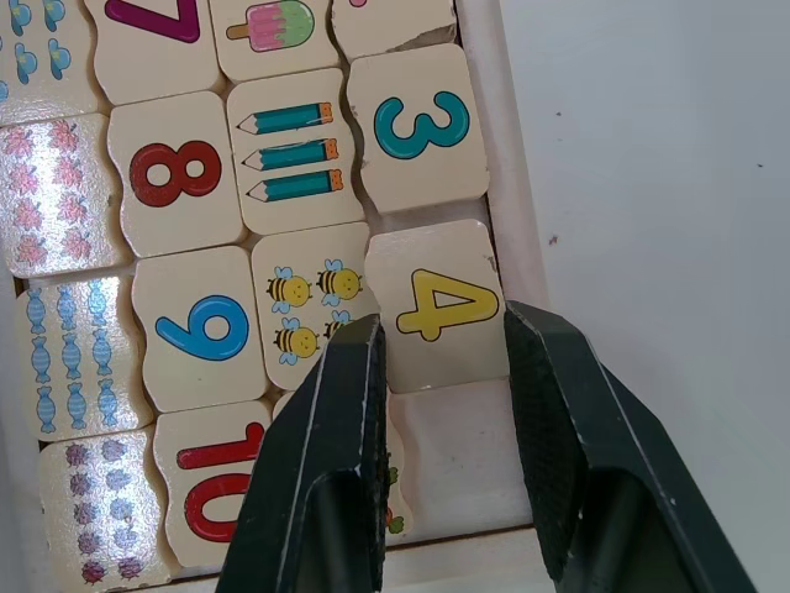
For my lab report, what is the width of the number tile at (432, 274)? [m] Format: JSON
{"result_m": 0.025}
